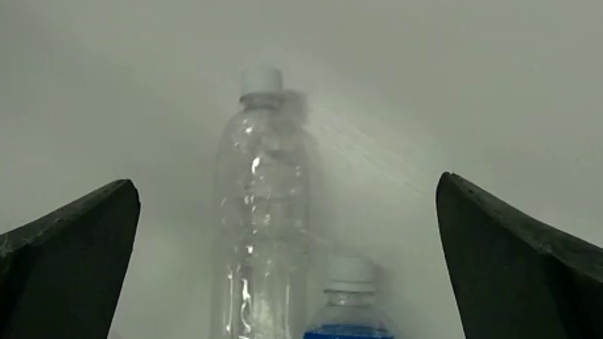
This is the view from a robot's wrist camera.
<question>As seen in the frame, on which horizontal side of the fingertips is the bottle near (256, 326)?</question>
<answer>left</answer>
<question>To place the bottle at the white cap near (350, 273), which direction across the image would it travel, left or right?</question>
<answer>right</answer>
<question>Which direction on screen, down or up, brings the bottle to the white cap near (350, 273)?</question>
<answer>up</answer>
